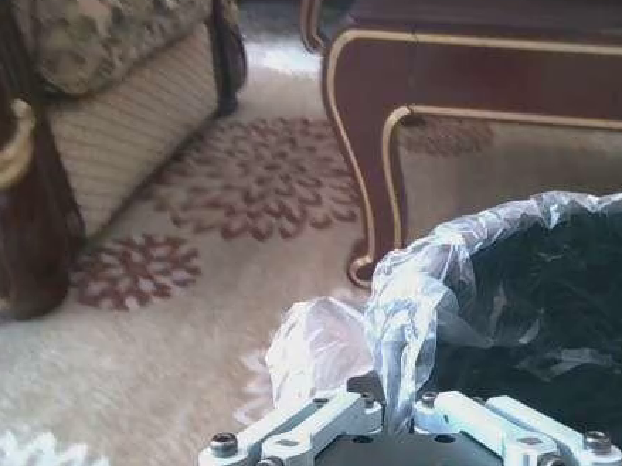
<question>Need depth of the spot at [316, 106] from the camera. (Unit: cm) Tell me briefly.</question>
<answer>Estimated at 152.6 cm.</answer>
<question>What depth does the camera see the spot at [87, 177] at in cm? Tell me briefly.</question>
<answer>91.5 cm from the camera.</answer>
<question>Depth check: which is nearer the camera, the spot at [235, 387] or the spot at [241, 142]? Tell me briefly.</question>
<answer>The spot at [235, 387], it seems.</answer>
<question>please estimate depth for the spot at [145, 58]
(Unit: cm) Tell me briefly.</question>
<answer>Approximately 102.7 cm.</answer>
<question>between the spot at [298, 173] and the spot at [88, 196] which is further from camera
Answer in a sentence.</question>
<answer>That would be the spot at [298, 173].</answer>
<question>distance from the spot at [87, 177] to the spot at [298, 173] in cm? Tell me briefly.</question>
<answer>~44.1 cm</answer>
